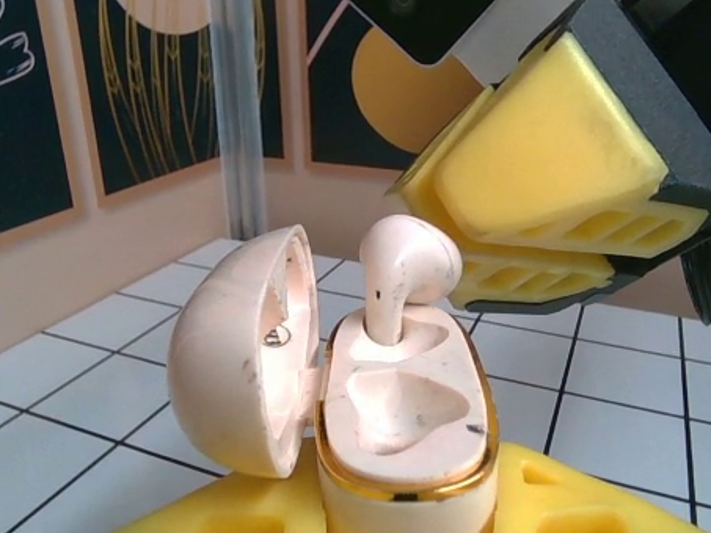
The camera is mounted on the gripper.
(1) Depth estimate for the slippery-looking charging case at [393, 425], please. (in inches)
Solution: Around 3.1 inches.
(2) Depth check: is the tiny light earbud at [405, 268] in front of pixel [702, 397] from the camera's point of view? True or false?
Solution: True.
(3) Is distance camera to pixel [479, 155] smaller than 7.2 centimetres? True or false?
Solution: False.
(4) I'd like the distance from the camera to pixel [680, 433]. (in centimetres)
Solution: The camera is 47.3 centimetres from pixel [680, 433].
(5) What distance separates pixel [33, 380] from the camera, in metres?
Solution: Its depth is about 0.561 metres.
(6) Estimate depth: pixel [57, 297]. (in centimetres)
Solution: Depth: 65.4 centimetres.
